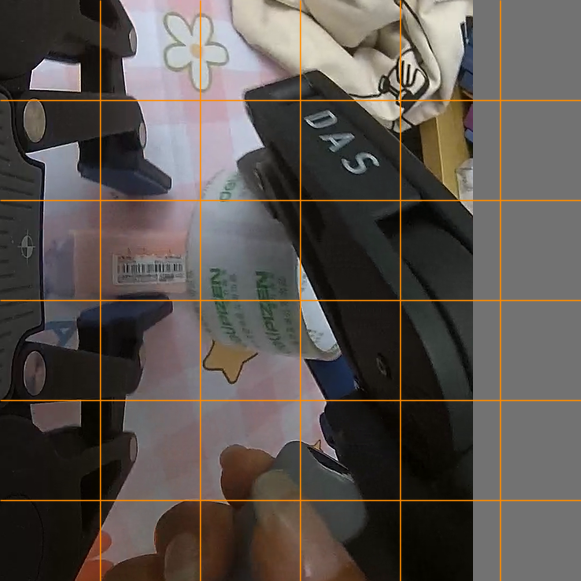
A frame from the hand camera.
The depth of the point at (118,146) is ten centimetres.
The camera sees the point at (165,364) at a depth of eighteen centimetres.
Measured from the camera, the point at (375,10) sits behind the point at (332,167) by eleven centimetres.
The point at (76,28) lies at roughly seven centimetres from the camera.
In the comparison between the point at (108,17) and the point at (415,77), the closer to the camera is the point at (108,17).
